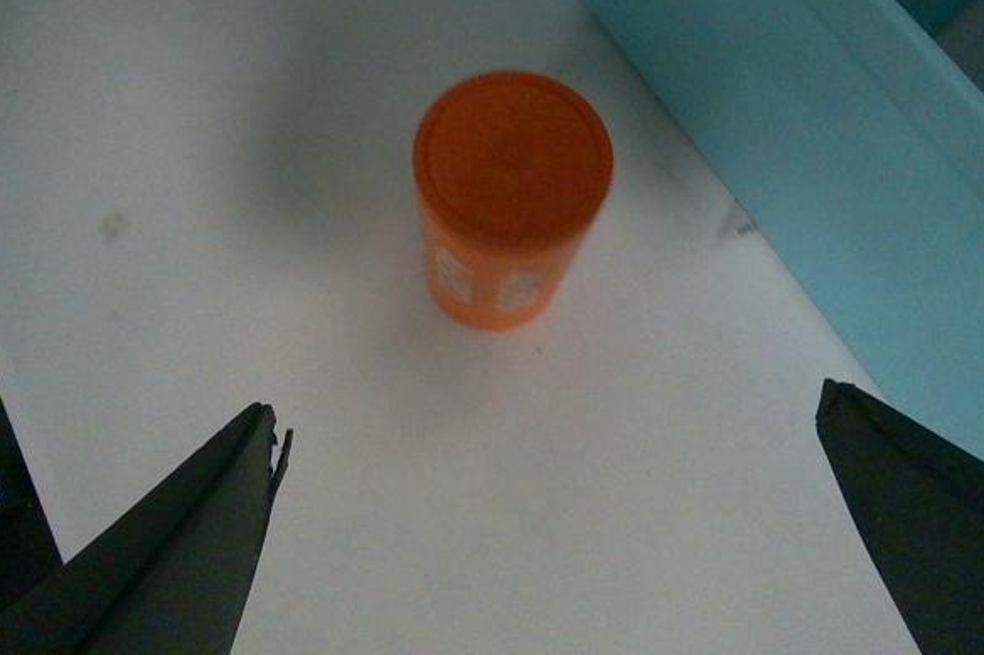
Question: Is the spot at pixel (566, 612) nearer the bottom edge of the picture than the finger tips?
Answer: yes

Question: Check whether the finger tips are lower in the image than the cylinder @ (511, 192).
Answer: yes

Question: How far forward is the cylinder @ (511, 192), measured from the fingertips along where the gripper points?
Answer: around 62 millimetres

